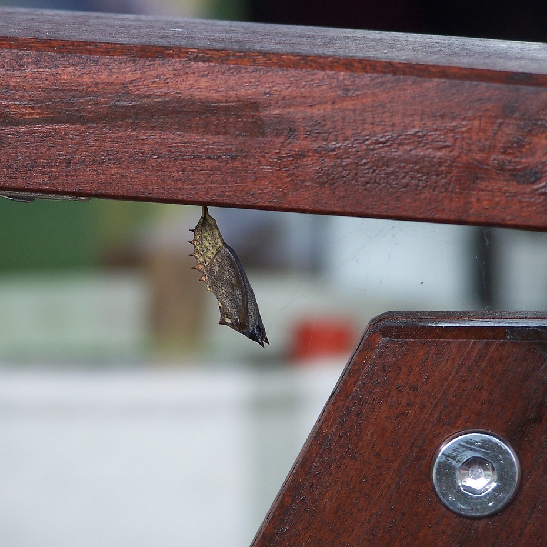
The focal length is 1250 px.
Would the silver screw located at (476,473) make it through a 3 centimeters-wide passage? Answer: yes
